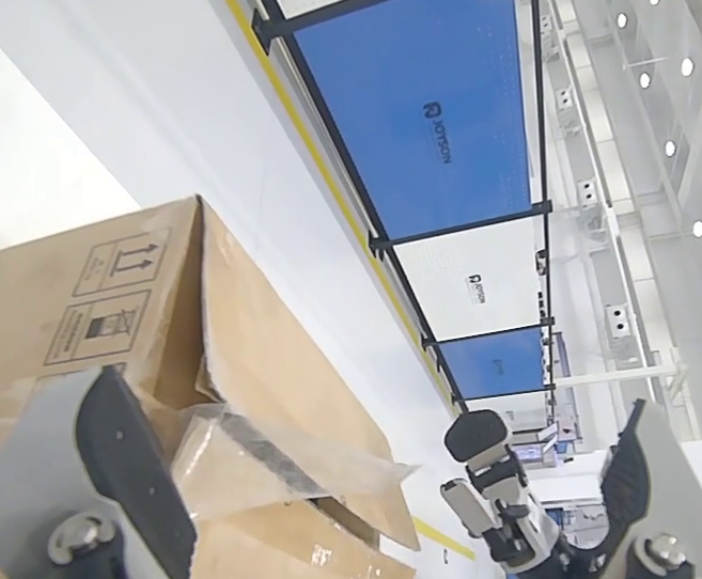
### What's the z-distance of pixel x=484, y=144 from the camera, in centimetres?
264.7

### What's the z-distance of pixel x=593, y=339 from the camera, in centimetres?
606.9

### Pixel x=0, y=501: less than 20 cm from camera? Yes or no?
yes

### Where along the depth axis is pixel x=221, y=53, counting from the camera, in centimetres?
192.1

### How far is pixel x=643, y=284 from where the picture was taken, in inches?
250.6

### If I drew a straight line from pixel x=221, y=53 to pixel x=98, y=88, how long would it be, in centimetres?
68.9

